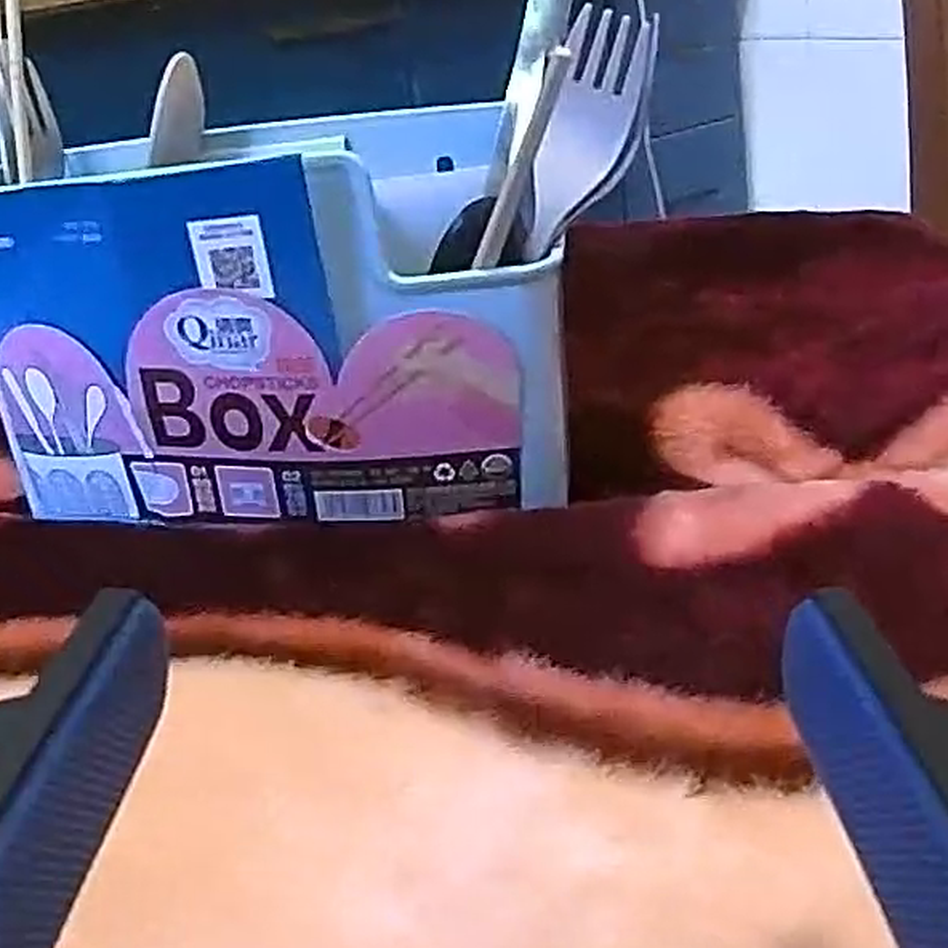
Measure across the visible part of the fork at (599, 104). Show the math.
True size ≈ 6.2 cm
Opposite edges: (571, 225), (622, 13)
Apparent size = √((622 - 571)² + (225 - 13)²) = 218 px
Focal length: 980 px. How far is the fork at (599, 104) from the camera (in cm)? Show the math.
Depth = focal length × true size / apparent size = 980 × 6.2 / 218 = 27.9 cm
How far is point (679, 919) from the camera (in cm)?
13.9
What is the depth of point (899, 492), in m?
0.252
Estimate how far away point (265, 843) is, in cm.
16.6
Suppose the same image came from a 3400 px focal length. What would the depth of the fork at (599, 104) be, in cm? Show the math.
Depth = focal length × true size / apparent size = 3400 × 6.2 / 218 = 96.7 cm
